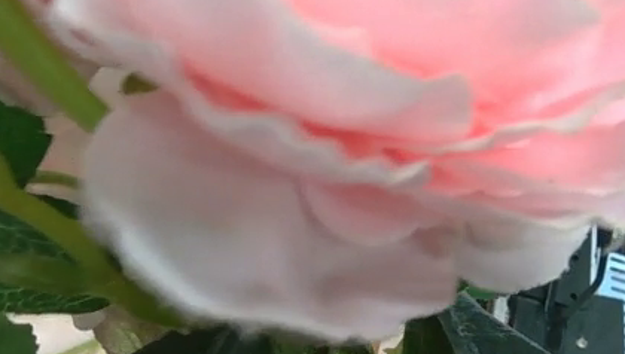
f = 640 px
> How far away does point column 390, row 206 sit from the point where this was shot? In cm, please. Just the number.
8.3
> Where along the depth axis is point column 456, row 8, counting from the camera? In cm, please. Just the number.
7.7
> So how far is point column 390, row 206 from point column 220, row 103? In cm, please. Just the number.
2.5
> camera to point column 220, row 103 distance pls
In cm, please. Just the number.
7.5
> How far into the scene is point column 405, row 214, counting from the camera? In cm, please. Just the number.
8.3
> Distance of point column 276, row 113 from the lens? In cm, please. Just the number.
7.6
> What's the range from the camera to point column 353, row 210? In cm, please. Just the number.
8.3
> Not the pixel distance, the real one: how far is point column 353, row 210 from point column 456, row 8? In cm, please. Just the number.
2.8
